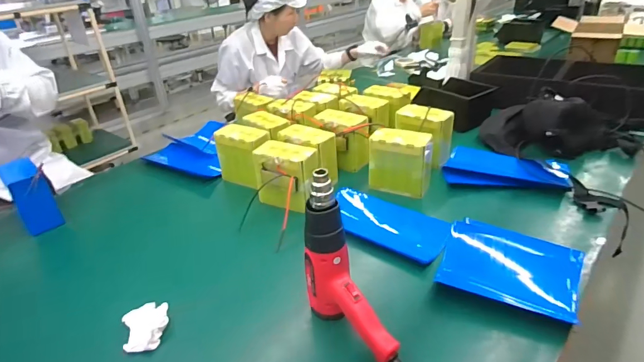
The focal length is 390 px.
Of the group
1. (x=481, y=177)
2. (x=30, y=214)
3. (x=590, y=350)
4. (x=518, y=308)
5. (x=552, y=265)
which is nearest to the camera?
(x=518, y=308)

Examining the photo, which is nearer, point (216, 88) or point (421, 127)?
point (421, 127)

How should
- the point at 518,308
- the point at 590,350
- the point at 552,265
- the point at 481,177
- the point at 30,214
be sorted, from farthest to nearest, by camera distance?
the point at 590,350, the point at 481,177, the point at 30,214, the point at 552,265, the point at 518,308

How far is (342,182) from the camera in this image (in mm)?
1049

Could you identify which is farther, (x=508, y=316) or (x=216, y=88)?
(x=216, y=88)

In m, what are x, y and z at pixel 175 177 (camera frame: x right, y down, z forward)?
(-0.434, -0.011, 1.149)

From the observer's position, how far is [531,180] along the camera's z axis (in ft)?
3.188

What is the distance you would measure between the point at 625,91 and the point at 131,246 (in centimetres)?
137.7

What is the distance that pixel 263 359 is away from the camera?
0.725m

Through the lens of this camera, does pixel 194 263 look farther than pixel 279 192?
No

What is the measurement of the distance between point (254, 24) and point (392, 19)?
84.5cm

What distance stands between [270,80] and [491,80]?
832mm

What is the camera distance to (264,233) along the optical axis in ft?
2.903

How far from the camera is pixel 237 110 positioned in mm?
1257

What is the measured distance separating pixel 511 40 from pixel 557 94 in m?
1.238

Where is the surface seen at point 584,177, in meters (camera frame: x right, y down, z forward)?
(0.679, -0.008, 1.019)

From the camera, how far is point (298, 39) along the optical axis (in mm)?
1816

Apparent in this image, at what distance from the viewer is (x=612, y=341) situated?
1526mm

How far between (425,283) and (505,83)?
856mm

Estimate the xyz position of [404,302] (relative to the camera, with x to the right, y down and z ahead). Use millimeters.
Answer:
(146, 217, 700)

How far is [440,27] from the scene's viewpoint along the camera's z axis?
85.28 inches

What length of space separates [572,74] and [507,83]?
0.262 metres

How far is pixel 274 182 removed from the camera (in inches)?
36.40
